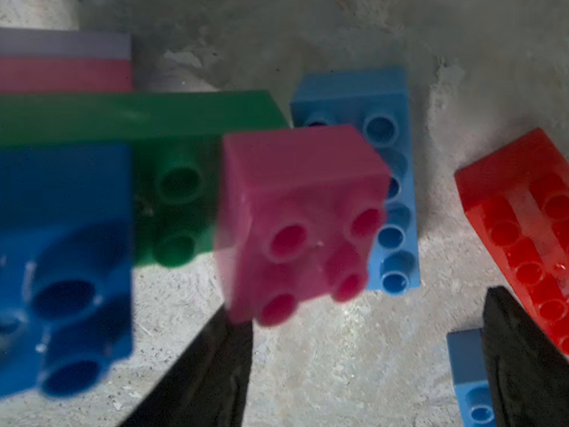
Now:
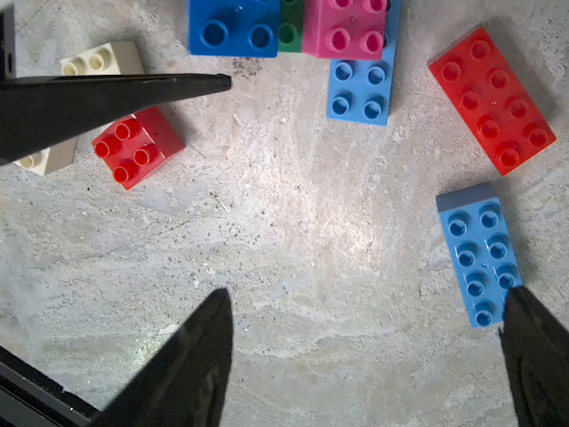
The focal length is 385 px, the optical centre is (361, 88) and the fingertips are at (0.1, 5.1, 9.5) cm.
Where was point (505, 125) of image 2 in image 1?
out of view
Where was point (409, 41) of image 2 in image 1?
[429, 141]
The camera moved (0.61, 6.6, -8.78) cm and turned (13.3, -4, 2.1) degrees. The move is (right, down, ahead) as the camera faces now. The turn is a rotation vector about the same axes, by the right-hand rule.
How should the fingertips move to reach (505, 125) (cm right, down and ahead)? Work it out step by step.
Match in image 1: out of view, so can't triangulate
Depth by eye ~ 18.5 cm
Right of the camera ~ 6.9 cm
Down from the camera ~ 1.6 cm
From the fingertips = (right, down, depth) - fingertips = (6.9, 1.6, 18.5) - (0.1, 5.1, 9.5) = (6.8, -3.5, 9.0) cm
If I closed now, would that point be between the fingertips? no
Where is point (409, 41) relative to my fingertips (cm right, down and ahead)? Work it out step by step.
Match in image 1: (429, 141)
Lens distortion: small
Corrected for the turn = (429, 141) rotated by (-13.3, 4, -2.1) degrees = (466, 235)
Disparity in y = 235 - 41 = 194 px
Pixels from centre = 235 - 88 = 147 px
Depth = (focal length * move down - pixels from centre * move ahead) / disparity = (385 * 6.6 - 147 * (-8.78)) / 194 = (2541 - (-1290.66)) / 194 = 3831.66 / 194 = 19.8 cm
Right of the camera = (x - centre x) * depth / focal length = (409 - 361) * 19.8 / 385 = 2.5 cm
Down from the camera = (y - centre y) * depth / focal length = (41 - 88) * 19.8 / 385 = -2.4 cm
From the fingertips = (right, down, depth) - fingertips = (2.5, -2.4, 19.8) - (0.1, 5.1, 9.5) = (2.4, -7.5, 10.3) cm
If I closed now, would that point be between the fingertips? no
